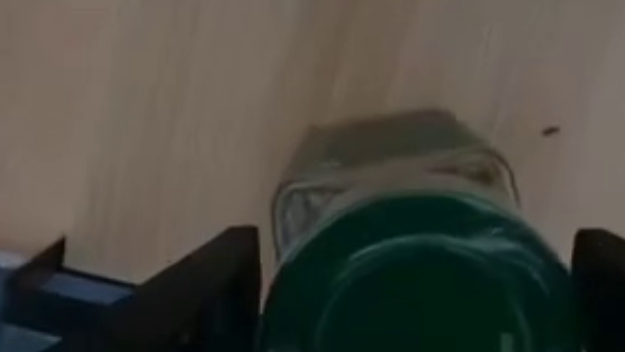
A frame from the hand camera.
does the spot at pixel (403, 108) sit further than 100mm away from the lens yep
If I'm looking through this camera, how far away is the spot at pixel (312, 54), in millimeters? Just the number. 199
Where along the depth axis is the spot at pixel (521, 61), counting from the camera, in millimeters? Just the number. 195
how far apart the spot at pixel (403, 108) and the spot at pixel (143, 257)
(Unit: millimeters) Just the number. 87
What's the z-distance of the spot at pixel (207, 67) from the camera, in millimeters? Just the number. 202
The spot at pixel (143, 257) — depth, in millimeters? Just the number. 214
